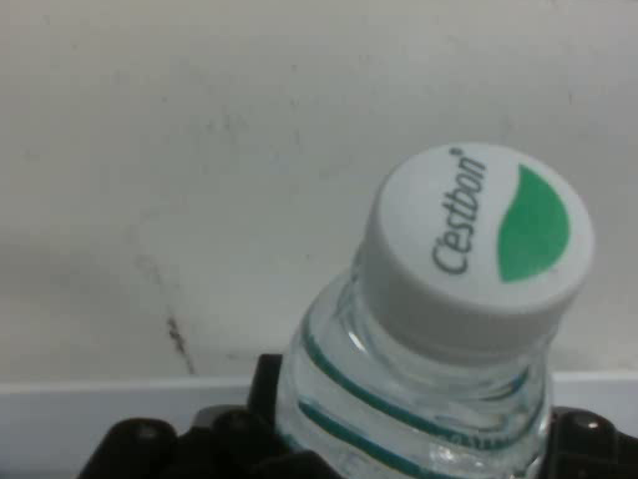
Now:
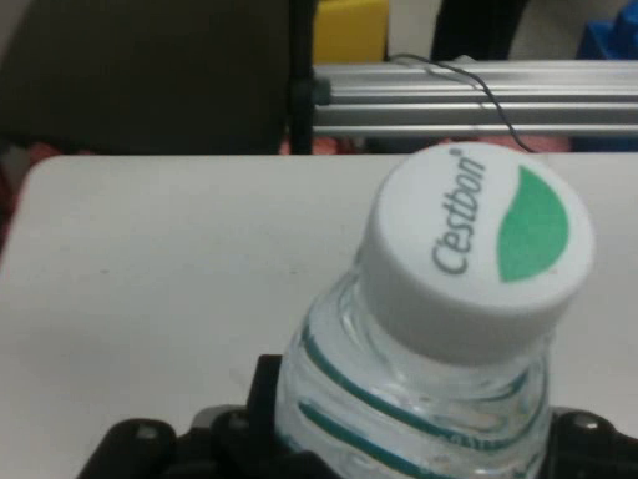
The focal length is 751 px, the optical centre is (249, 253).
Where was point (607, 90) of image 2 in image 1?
out of view
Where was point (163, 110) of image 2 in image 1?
out of view
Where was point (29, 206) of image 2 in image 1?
out of view
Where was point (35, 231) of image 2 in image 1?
out of view
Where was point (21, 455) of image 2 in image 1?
out of view
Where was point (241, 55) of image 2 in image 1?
out of view
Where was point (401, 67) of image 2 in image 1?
out of view
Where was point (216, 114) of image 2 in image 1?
out of view
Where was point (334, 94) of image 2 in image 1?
out of view
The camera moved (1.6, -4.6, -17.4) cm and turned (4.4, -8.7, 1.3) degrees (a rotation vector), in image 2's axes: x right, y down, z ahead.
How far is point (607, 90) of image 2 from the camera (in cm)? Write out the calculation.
In image 1: out of view, so can't triangulate
Depth by eye ≈ 72.1 cm
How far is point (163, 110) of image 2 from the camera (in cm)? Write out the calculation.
In image 1: out of view, so can't triangulate
Depth by eye ≈ 73.3 cm
